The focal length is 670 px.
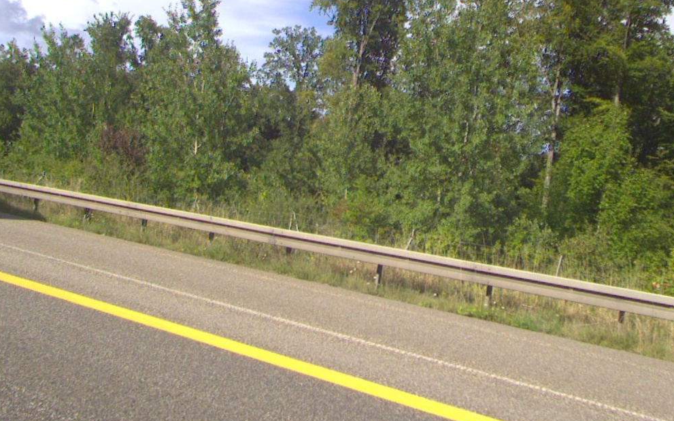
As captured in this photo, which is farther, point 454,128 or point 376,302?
point 454,128

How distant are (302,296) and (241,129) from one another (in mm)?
21548

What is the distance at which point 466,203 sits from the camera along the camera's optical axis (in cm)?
2059

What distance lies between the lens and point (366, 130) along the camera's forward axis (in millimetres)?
25986

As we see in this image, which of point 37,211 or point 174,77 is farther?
point 174,77

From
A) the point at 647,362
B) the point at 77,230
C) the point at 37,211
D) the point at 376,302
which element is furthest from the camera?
the point at 37,211

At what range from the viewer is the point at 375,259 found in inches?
446

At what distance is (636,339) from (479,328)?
2102 mm

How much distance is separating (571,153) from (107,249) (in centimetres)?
2478

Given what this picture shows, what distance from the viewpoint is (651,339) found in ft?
29.3

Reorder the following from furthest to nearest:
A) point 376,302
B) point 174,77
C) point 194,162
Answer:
1. point 174,77
2. point 194,162
3. point 376,302

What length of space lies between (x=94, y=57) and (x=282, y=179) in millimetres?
12167

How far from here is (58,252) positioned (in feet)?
35.4

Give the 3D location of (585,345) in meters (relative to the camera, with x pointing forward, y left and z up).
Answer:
(8.68, -3.22, -1.68)

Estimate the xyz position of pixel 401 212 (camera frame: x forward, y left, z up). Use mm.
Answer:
(22459, -2182, -58)

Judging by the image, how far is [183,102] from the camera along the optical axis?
2773 cm

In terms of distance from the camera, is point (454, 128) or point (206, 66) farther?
point (206, 66)

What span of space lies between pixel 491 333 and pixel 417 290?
9.88 feet

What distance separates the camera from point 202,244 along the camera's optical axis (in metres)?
13.4

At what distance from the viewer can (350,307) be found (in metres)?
9.22

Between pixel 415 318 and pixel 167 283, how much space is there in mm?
3386

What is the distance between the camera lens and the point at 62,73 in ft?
124

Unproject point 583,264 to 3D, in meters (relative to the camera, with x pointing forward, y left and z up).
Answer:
(18.12, -6.67, -1.41)
